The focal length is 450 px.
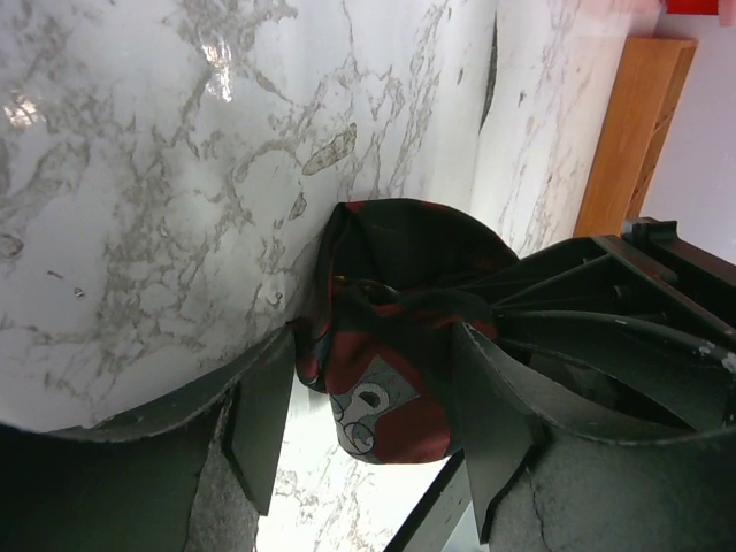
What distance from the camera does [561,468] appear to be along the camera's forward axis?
62 mm

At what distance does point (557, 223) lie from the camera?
453 millimetres

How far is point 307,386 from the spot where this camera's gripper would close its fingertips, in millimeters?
32

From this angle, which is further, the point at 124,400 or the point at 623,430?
the point at 124,400

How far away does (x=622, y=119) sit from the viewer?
1.546 feet

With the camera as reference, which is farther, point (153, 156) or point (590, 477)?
point (153, 156)

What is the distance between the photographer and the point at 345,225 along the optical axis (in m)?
0.155

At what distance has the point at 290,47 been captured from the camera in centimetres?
11.6

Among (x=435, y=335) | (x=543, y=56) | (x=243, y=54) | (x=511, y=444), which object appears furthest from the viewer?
(x=543, y=56)

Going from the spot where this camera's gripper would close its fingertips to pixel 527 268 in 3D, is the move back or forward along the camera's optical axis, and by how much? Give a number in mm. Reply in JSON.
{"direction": "forward", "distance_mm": 33}

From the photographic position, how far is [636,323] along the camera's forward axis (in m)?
0.127

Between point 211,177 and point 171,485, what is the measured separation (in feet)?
0.235

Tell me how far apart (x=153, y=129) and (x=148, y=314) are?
0.043m

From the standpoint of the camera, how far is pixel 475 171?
240 mm

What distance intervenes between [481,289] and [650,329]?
64 mm

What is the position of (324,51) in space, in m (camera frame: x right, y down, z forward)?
(-0.014, -0.064, 0.126)

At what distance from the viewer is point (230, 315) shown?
12.9cm

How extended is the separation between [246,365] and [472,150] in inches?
6.64

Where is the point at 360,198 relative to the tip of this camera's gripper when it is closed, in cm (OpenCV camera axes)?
(-0.3, -4.7, 1.3)

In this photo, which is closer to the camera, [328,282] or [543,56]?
[328,282]

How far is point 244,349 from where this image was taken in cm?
13.8

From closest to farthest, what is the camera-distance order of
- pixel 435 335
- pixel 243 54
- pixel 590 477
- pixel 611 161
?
pixel 590 477 < pixel 243 54 < pixel 435 335 < pixel 611 161

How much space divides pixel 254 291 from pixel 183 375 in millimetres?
30

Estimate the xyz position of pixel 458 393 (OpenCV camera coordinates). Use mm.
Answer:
(26, 36, 138)

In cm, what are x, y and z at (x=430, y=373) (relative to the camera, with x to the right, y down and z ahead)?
(1.8, 3.0, 14.3)

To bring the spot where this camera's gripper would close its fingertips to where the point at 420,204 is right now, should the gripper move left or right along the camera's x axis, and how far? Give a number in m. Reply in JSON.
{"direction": "right", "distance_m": 0.019}

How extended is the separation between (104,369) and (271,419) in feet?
0.138
